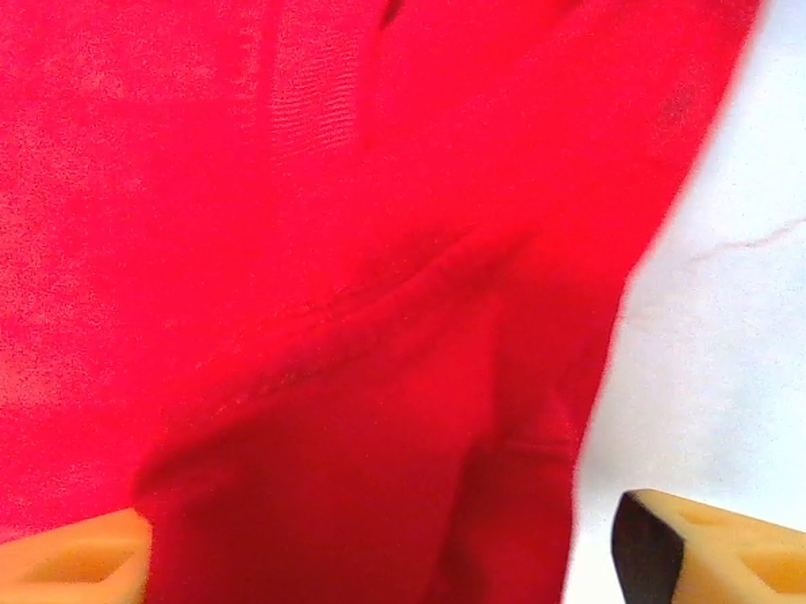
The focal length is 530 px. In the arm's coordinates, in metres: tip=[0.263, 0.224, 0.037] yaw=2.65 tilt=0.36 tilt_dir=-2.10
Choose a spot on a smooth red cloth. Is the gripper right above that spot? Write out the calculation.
Smooth red cloth: pixel (337, 235)
Spot straight below the gripper: (433, 498)
Offset right in the picture ≈ -0.018 m
Offset up in the picture ≈ 0.049 m
Picture right, in the arm's axes = (cos(yaw), sin(yaw)) = (cos(2.65), sin(2.65)) = (-0.882, 0.472)
Picture up, in the arm's axes = (-sin(yaw), cos(yaw)) = (-0.472, -0.882)
Move = offset right × picture right + offset up × picture up = -0.018 × (-0.882, 0.472) + 0.049 × (-0.472, -0.882) = (-0.007, -0.052) m
New position = tip + move = (0.263, 0.224) + (-0.007, -0.052) = (0.256, 0.172) m
Length of the move = √((-0.007)² + (-0.052)²) = 0.052 m
Lined up (within 0.02 m)? 0.052 ≥ 0.02, so no
